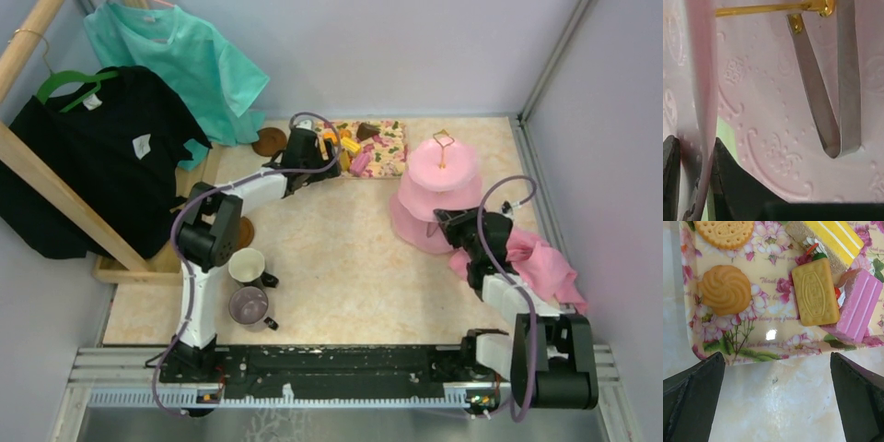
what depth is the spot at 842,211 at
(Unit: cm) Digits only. 3.6
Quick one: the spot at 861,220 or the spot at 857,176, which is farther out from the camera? spot at 857,176
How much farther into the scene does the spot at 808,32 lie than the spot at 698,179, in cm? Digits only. 9.6
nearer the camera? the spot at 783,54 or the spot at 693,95 spot at 693,95
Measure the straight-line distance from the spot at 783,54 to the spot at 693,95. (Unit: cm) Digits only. 13.0
